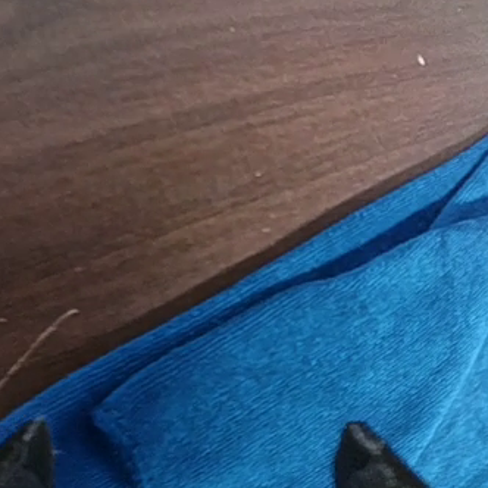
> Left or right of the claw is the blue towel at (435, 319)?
Right, that's it.
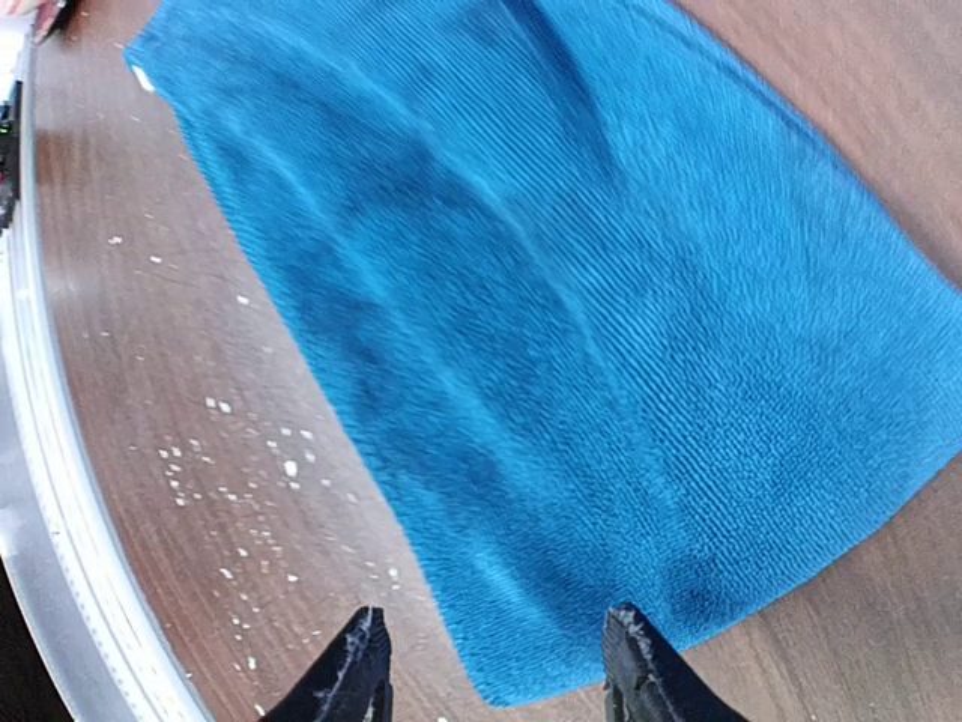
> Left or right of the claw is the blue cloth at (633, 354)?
Right, that's it.
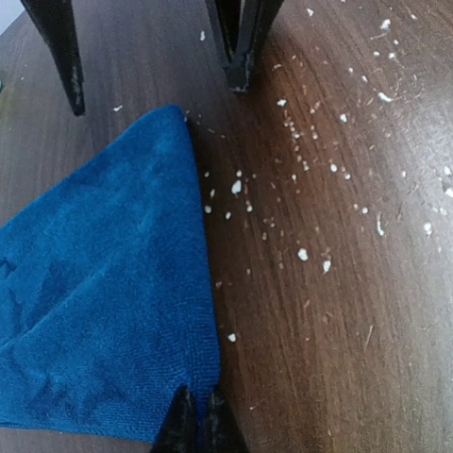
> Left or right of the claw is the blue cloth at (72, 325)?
Left, that's it.
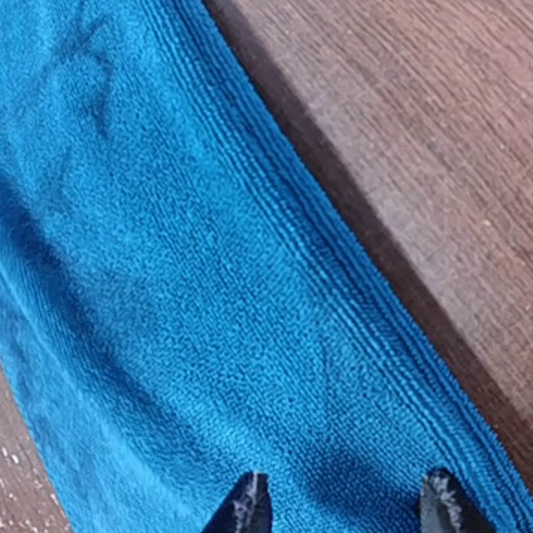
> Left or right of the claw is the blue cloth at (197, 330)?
Left, that's it.
